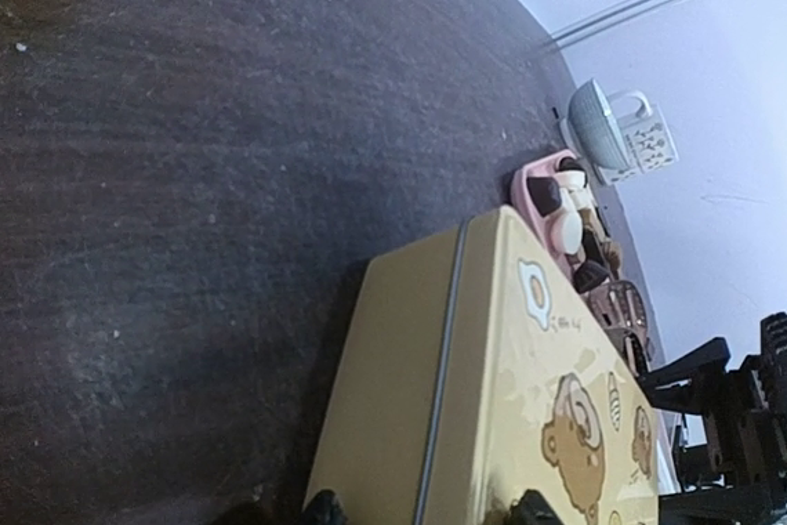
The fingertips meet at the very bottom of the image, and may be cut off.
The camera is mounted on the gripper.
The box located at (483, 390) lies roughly 3.2 centimeters from the fingertips.
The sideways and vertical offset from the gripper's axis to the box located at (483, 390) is 1.2 centimeters to the right and 2.7 centimeters up.
